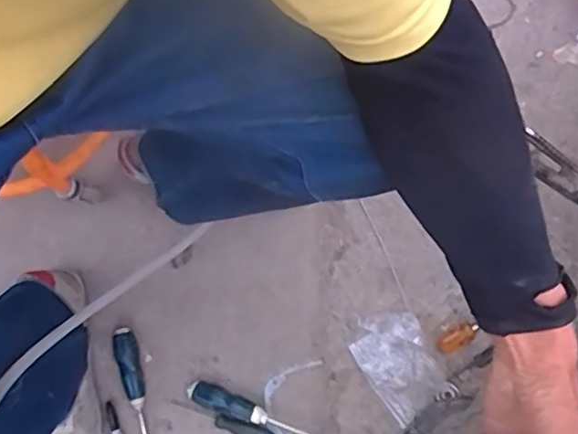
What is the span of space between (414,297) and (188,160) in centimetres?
34.6

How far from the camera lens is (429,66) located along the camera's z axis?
1.195 feet

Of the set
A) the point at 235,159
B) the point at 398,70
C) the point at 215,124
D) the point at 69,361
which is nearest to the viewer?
the point at 398,70

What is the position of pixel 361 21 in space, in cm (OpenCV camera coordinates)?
(3.8, -10.2, 32.1)

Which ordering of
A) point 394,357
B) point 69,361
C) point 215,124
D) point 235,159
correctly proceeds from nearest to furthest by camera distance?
point 215,124 → point 235,159 → point 69,361 → point 394,357

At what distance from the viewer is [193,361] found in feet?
2.617

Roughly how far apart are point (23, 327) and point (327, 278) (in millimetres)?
380

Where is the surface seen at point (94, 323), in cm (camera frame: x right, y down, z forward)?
(-25.1, 13.8, 80.3)

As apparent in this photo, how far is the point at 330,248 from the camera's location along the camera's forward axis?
2.734ft

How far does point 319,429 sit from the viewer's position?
0.778 metres

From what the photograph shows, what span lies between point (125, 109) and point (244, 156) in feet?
0.362

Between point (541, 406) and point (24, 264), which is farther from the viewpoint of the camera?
point (24, 264)

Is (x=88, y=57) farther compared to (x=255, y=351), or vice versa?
(x=255, y=351)

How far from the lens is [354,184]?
52.2 centimetres

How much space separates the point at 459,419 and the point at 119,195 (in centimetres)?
50.9

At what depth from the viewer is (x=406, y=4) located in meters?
0.322

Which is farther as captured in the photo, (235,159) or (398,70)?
(235,159)

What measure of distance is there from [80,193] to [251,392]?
34.2cm

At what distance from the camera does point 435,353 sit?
31.44 inches

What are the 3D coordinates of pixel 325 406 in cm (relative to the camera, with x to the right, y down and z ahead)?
(4.6, 24.0, 78.6)

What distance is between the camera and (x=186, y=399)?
2.589ft

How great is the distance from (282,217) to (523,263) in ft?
1.486

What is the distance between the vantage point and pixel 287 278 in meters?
0.820
